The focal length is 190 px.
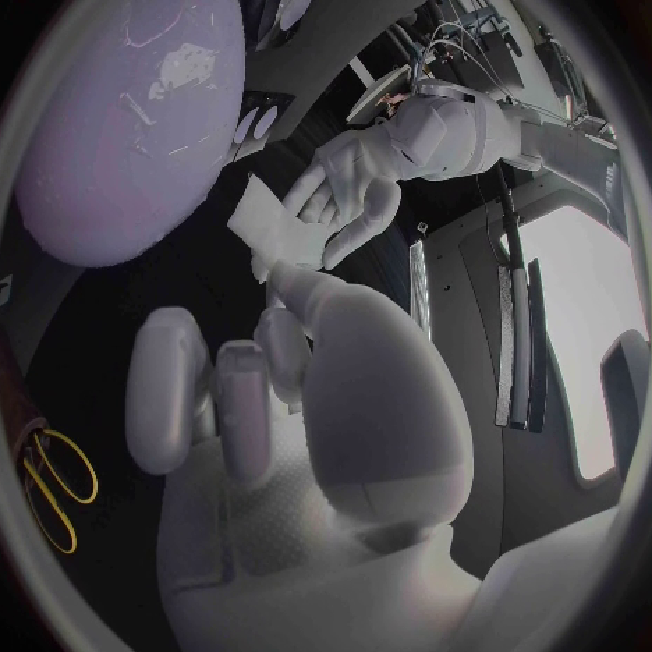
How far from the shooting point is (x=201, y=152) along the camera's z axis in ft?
0.225

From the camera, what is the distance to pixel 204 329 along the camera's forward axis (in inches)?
21.00

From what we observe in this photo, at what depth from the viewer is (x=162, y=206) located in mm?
67

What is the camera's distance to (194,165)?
7.0cm
